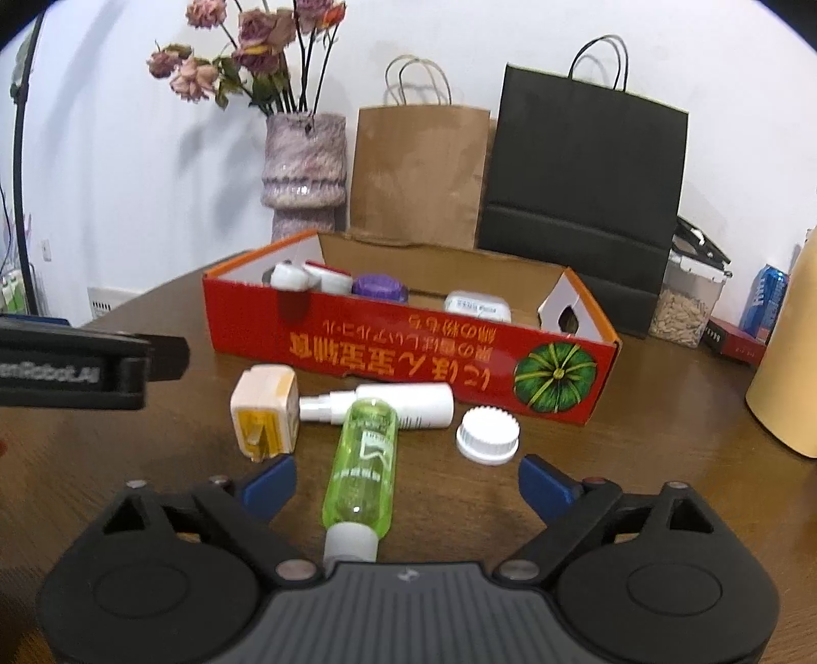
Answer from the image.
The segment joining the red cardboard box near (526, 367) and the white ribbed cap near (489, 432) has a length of 5 cm.
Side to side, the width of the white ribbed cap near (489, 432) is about 4 cm.
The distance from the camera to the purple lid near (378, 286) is 41 cm.
